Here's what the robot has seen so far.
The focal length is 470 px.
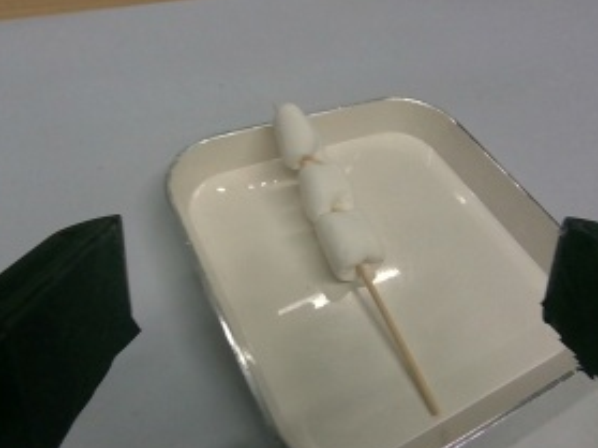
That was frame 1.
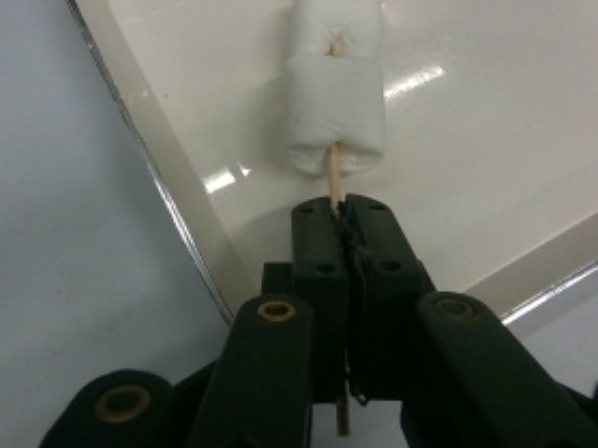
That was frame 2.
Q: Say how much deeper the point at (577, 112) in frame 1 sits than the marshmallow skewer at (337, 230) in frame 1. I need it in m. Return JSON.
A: {"value_m": 0.103}
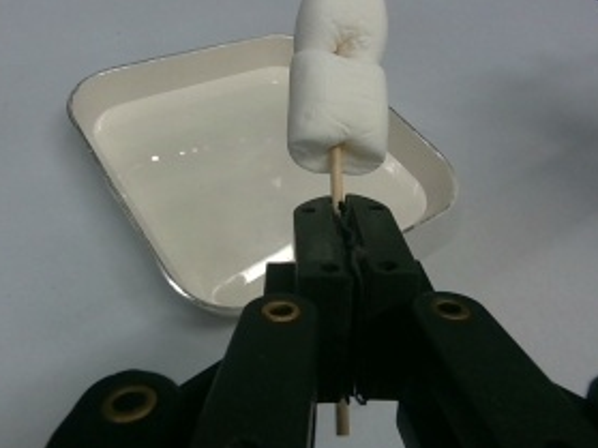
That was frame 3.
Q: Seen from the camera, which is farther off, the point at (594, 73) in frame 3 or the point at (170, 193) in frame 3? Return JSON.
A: {"value": "point at (594, 73) in frame 3"}
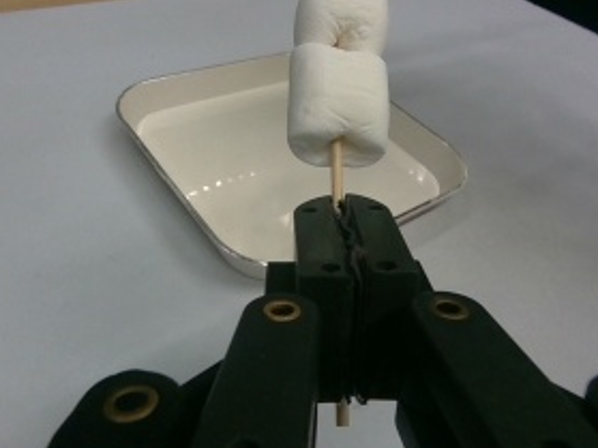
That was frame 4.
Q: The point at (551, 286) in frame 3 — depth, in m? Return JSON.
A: {"value_m": 0.226}
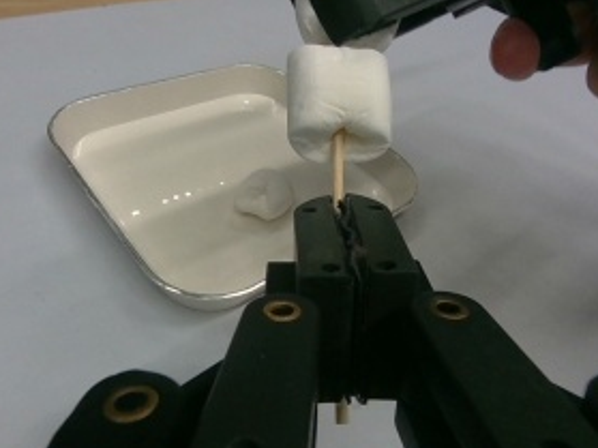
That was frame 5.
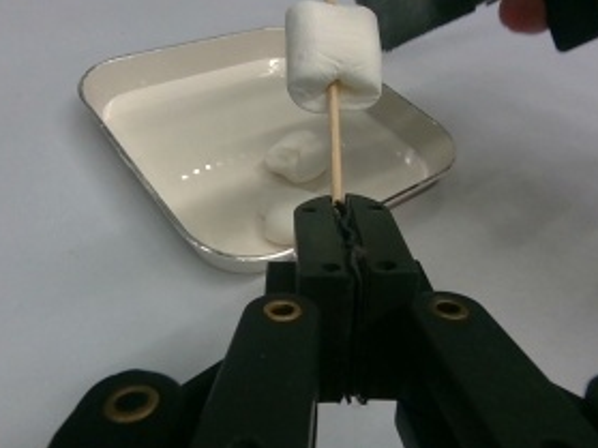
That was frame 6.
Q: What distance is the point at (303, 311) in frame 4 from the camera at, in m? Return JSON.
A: {"value_m": 0.072}
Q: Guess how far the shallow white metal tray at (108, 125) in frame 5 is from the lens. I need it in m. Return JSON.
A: {"value_m": 0.257}
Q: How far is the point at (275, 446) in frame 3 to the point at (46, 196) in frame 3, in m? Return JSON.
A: {"value_m": 0.192}
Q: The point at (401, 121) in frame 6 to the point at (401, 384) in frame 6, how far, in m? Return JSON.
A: {"value_m": 0.202}
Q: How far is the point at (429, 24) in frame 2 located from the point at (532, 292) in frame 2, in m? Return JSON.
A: {"value_m": 0.080}
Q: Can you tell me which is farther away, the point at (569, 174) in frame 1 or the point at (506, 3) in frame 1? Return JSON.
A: {"value": "point at (506, 3) in frame 1"}
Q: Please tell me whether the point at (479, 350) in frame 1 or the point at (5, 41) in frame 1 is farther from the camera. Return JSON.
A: {"value": "point at (5, 41) in frame 1"}
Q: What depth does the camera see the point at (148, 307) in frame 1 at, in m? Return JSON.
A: {"value_m": 0.174}
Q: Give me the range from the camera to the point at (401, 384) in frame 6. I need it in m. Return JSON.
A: {"value_m": 0.079}
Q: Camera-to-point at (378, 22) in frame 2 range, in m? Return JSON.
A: {"value_m": 0.112}
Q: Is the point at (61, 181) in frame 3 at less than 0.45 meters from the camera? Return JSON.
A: {"value": true}
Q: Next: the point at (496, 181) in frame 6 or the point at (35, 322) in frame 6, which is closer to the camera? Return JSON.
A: {"value": "point at (35, 322) in frame 6"}
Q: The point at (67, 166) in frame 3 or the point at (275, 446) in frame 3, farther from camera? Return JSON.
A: {"value": "point at (67, 166) in frame 3"}
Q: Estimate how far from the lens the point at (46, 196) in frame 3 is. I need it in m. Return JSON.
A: {"value_m": 0.202}
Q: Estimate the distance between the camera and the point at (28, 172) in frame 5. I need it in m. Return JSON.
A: {"value_m": 0.229}
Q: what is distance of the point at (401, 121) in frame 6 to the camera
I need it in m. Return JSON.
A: {"value_m": 0.259}
